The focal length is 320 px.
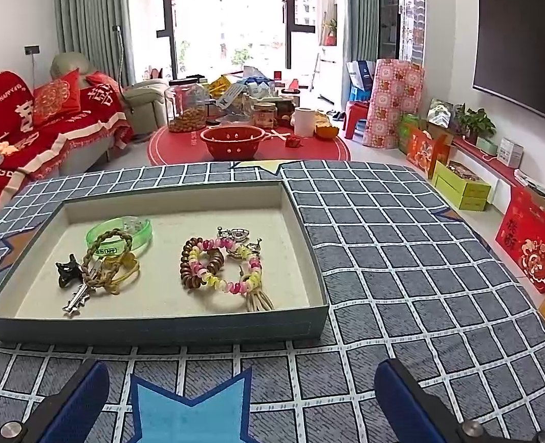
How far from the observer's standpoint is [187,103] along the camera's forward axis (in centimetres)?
138.4

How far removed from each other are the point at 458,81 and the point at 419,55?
384 millimetres

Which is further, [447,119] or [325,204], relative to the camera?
[447,119]

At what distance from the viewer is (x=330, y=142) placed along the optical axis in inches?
42.35

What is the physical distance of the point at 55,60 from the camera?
1.977 metres

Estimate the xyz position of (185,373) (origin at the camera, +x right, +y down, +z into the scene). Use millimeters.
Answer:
(-60, 105, 195)

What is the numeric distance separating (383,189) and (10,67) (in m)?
2.940

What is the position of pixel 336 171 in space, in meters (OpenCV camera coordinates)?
(0.107, -0.084, 0.514)

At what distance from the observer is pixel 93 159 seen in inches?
70.26

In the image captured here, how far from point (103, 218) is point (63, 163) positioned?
1.298 metres

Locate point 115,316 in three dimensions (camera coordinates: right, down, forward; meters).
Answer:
(-0.131, 0.076, 0.231)

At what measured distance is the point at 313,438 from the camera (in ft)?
0.520

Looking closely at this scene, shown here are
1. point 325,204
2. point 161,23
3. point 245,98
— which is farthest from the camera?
point 161,23

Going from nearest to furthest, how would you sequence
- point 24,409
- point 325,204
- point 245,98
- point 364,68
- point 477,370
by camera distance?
point 24,409, point 477,370, point 325,204, point 245,98, point 364,68

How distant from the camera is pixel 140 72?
3324mm

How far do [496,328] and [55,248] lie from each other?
0.492m

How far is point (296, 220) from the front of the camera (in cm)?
32.4

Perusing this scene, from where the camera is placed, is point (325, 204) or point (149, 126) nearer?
point (325, 204)

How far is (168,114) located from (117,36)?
1290 millimetres

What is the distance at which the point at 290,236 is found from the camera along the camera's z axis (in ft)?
1.114

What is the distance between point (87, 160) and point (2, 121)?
69.5cm

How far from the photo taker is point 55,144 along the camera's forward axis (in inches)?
50.18

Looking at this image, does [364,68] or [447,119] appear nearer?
[447,119]
